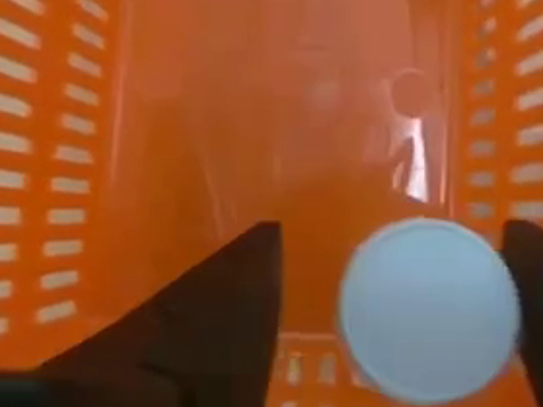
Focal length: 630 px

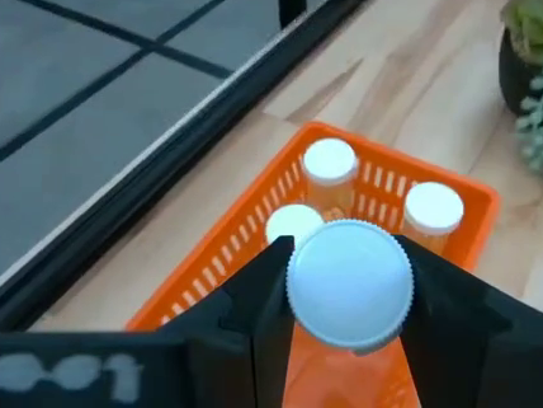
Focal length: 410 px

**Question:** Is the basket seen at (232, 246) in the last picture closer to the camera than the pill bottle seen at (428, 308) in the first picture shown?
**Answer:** no

